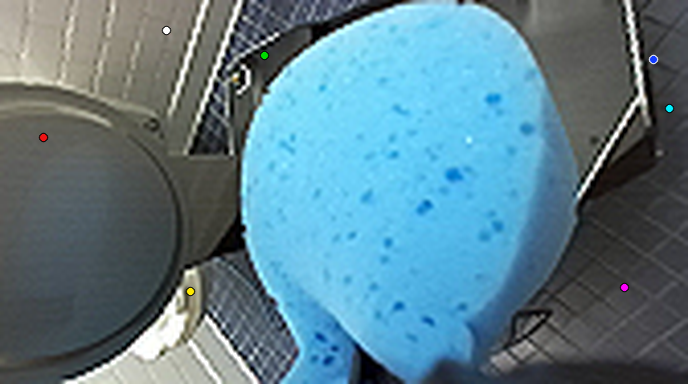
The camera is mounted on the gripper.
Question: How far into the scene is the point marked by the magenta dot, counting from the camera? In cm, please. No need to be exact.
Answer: 61

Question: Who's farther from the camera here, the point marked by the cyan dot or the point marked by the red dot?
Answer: point marked by the cyan dot

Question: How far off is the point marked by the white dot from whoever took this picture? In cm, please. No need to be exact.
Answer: 112

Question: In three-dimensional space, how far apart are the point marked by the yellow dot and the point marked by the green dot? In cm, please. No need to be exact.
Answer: 48

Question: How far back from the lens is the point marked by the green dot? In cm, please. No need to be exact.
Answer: 68

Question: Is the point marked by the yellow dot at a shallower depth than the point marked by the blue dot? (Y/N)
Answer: N

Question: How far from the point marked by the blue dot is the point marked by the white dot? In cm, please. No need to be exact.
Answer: 121

